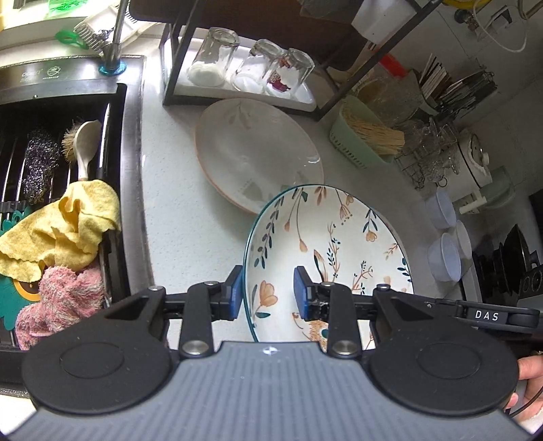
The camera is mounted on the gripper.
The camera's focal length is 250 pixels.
distance camera to the spot at pixel (x=377, y=205): 46.1 cm.
farther from viewpoint the spot at pixel (x=188, y=347) vs the spot at pixel (x=460, y=123): The spot at pixel (x=460, y=123).
the spot at pixel (x=292, y=205) depth: 21.4 cm.
sensor-to-spot at pixel (x=238, y=181) distance: 31.6 cm.
